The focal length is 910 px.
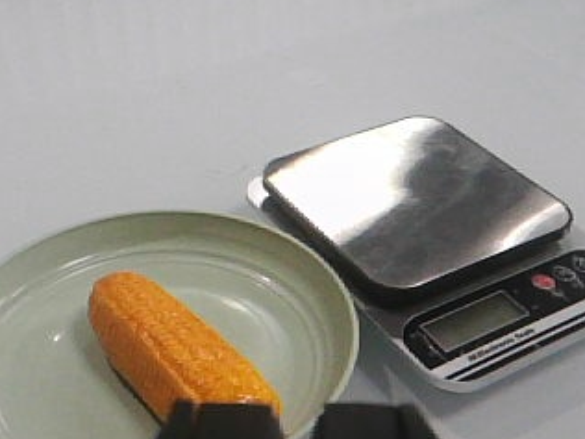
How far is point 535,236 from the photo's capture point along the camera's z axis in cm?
48.7

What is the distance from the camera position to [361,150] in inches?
21.82

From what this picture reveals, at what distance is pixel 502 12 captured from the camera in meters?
0.828

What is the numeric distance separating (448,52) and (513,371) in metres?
0.390

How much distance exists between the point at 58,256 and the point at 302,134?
0.220 metres

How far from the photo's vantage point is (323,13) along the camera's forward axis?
0.821 meters

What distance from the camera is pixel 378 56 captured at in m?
0.752

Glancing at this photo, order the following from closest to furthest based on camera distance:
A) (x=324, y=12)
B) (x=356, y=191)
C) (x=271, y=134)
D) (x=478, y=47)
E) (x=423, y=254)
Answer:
1. (x=423, y=254)
2. (x=356, y=191)
3. (x=271, y=134)
4. (x=478, y=47)
5. (x=324, y=12)

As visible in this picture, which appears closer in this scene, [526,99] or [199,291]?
[199,291]

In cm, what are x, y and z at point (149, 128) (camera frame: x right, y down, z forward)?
(-10.3, -6.5, 65.3)

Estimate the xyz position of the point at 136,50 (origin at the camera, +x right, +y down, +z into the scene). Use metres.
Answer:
(-0.129, -0.138, 0.755)

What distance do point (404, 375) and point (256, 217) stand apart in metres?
0.153

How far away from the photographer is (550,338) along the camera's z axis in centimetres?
44.3

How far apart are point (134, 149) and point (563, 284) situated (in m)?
0.306

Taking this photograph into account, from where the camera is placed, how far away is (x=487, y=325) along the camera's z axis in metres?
0.448

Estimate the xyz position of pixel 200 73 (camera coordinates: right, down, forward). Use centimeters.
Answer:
(-7.3, -11.6, 72.4)

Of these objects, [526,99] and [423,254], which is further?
[526,99]

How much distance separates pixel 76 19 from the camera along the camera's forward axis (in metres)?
0.806

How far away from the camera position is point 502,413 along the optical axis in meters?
0.432

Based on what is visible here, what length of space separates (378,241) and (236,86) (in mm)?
271

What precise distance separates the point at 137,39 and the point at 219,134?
6.93 inches

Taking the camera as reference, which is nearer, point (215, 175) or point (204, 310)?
point (204, 310)

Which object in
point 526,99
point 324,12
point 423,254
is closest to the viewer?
point 423,254
